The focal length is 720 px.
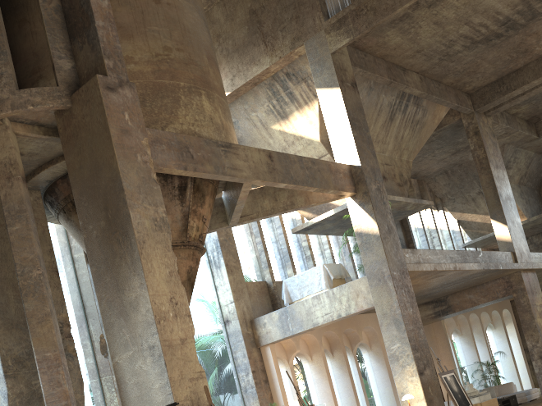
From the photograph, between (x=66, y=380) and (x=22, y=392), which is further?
(x=22, y=392)

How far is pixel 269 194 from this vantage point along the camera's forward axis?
15757 millimetres

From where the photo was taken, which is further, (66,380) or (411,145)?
(411,145)

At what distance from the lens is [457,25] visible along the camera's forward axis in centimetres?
1775

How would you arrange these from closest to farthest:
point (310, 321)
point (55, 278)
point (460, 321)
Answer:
point (55, 278) < point (310, 321) < point (460, 321)

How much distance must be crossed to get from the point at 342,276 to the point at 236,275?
2.68 metres

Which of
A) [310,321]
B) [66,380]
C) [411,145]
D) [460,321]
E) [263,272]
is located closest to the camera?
[66,380]

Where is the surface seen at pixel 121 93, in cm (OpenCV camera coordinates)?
(-201, -144, 1044)

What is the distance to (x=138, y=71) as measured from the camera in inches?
497

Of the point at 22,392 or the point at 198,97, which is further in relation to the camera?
the point at 198,97

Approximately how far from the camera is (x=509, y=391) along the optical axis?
2208 cm

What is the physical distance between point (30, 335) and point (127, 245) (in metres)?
1.80

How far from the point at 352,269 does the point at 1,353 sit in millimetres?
12597

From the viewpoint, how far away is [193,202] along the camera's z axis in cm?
1323

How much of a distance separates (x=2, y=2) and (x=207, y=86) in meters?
3.61

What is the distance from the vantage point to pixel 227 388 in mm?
57989

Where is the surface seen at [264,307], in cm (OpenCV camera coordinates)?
(-19, 272, 1876)

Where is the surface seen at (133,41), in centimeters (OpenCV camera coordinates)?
(-224, -260, 1281)

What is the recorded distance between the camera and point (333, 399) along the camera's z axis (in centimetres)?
1871

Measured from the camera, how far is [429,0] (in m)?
16.4

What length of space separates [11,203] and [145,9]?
454 cm

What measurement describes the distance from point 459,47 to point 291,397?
39535 mm

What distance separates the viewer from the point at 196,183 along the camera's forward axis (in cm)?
1326
